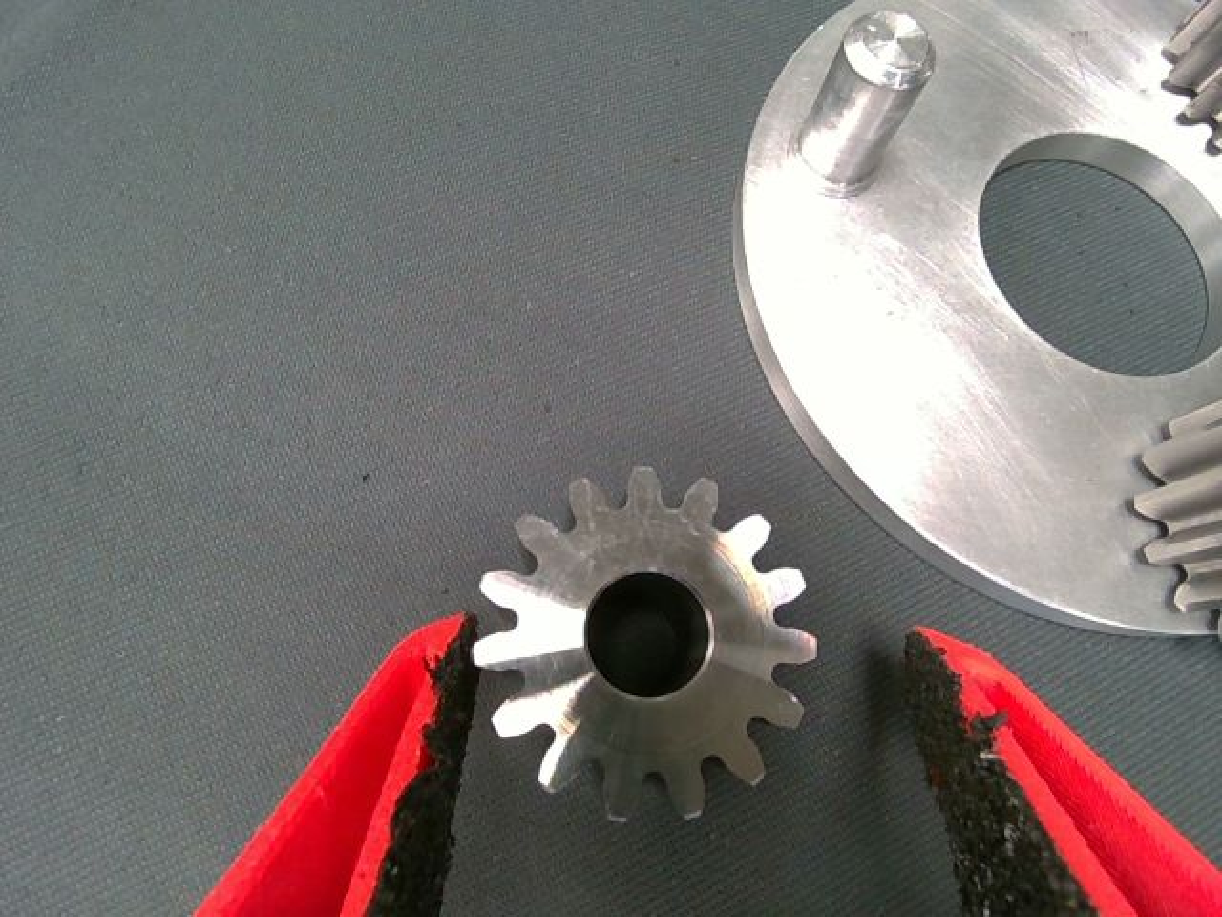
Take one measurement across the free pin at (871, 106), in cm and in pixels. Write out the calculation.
Actual span ≈ 1.4 cm
Endpoints: (826, 79), (900, 123)
Apparent span = √((900 - 826)² + (123 - 79)²) = 86 px
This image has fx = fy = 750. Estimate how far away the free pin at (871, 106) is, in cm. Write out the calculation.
Depth = focal length × actual span / apparent span = 750 × 1.4 / 86 = 12.2 cm
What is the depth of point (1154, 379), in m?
0.127
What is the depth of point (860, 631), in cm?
11.5
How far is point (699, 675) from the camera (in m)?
0.087
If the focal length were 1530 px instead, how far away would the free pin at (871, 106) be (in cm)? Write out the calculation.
Depth = focal length × actual span / apparent span = 1530 × 1.4 / 86 = 24.9 cm
